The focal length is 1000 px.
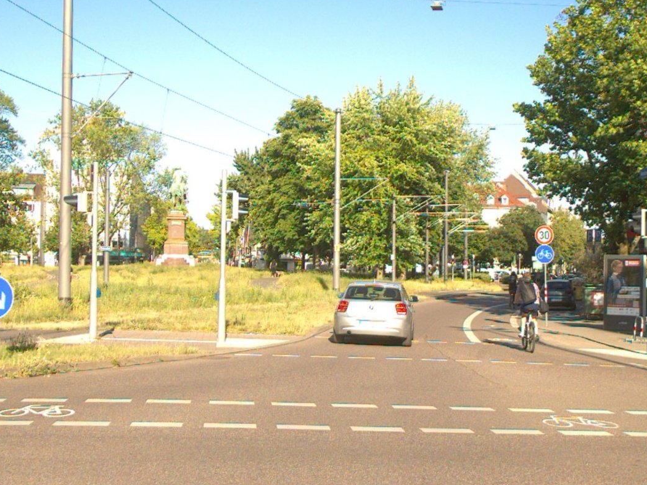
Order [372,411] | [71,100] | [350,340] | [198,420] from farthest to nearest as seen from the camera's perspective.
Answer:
1. [71,100]
2. [350,340]
3. [372,411]
4. [198,420]

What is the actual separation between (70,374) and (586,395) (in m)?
7.36

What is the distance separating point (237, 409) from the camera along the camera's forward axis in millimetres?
10773

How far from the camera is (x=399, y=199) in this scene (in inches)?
3121

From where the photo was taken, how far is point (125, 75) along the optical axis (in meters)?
29.7

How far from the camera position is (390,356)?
1906 centimetres

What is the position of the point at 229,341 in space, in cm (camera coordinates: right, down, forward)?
(-205, 205, 2171)

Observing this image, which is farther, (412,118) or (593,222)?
(412,118)

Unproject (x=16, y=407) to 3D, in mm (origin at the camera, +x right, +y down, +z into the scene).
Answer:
(-3269, 1678, 10557)

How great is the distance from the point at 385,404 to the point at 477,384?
3.02 metres

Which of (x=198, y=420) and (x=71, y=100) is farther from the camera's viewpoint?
(x=71, y=100)

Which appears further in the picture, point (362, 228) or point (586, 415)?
point (362, 228)

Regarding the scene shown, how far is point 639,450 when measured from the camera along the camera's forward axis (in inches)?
346

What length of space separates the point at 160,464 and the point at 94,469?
0.54m

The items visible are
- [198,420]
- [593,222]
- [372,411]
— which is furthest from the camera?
[593,222]

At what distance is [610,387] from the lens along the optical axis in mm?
14476

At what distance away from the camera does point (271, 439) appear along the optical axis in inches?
348

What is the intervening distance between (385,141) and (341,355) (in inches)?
2377

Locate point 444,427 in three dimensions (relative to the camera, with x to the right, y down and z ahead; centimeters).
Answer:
(120, 176, 989)

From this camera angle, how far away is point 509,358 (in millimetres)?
19850

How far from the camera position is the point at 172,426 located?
944 cm

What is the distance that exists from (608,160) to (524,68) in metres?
5.96

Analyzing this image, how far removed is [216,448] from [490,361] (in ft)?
36.8
